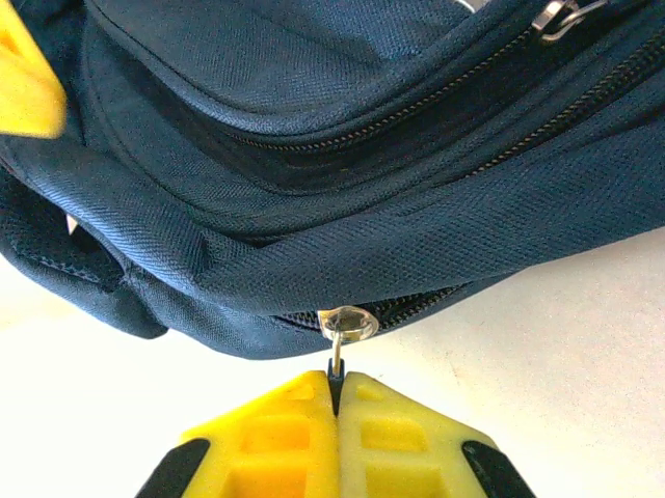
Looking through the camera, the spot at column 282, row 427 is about 7 centimetres away.
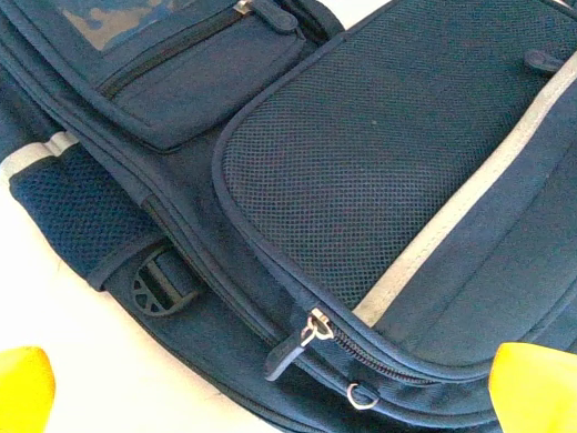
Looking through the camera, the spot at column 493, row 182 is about 21 centimetres away.
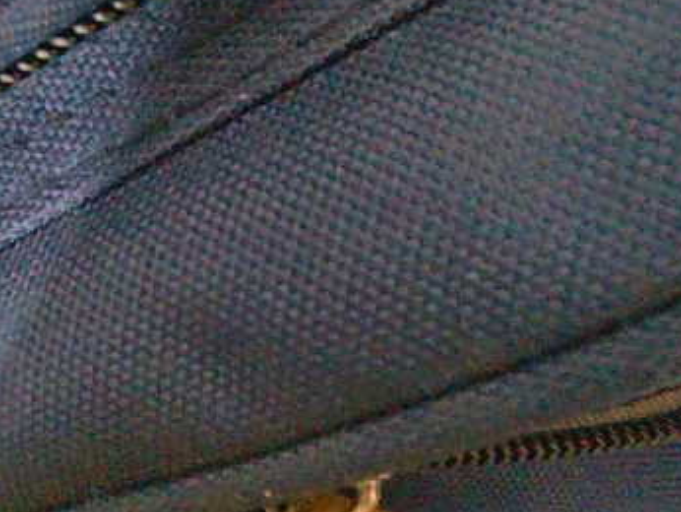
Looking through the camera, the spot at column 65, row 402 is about 7 centimetres away.
